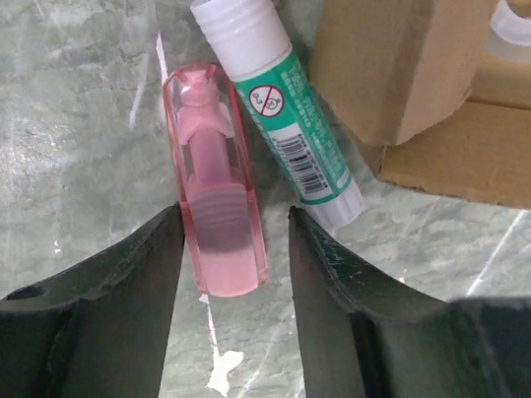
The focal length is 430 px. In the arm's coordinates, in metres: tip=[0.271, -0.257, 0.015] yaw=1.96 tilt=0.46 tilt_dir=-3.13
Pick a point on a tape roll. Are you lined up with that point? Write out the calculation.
Tape roll: at (530, 38)
Going straight down, the gripper lands at: (234, 214)
Offset right in the image: about 0.087 m
Offset up in the image: about 0.061 m
Image right, in the arm's axes = (cos(yaw), sin(yaw)) = (cos(1.96), sin(1.96)) = (-0.379, 0.925)
Image up, in the arm's axes = (-sin(yaw), cos(yaw)) = (-0.925, -0.379)
Move = offset right * image right + offset up * image up = 0.087 * (-0.379, 0.925) + 0.061 * (-0.925, -0.379) = (-0.089, 0.057) m
New position = tip + move = (0.271, -0.257) + (-0.089, 0.057) = (0.182, -0.200) m
Distance to move = sqrt((-0.089)^2 + 0.057^2) = 0.106 m
Lined up (within 0.02 m)? 0.106 >= 0.02, so no
